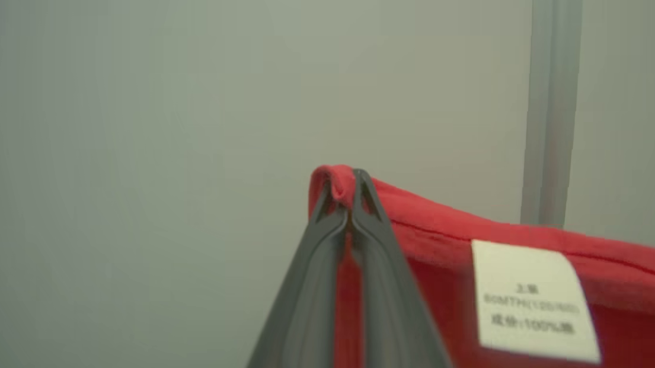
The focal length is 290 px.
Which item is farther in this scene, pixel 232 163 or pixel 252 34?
pixel 232 163

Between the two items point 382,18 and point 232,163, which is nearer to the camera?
point 382,18

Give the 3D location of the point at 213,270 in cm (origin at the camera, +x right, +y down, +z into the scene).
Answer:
(-15.6, 11.7, 40.8)

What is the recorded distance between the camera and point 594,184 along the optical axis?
0.381 metres

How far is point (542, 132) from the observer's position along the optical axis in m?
0.357

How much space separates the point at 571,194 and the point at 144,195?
57.2cm

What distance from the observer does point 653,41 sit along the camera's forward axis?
0.329 meters

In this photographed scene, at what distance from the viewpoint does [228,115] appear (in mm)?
353

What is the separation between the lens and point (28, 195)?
38.1 centimetres

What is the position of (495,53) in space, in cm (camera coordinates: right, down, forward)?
(20.4, -15.9, 33.1)

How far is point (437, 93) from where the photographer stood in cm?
34.4

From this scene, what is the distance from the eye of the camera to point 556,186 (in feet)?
1.241

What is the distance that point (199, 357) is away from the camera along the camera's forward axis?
44.6 cm

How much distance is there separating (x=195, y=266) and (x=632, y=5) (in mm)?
668

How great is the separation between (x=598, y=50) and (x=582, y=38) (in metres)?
0.031

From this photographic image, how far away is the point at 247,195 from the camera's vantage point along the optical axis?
0.379 meters

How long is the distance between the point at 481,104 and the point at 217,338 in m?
0.486

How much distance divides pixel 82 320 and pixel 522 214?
0.644 meters

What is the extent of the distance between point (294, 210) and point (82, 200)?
0.908 feet

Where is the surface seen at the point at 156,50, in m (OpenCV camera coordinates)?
(-0.202, -0.157, 0.333)

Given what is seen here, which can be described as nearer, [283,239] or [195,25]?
[195,25]
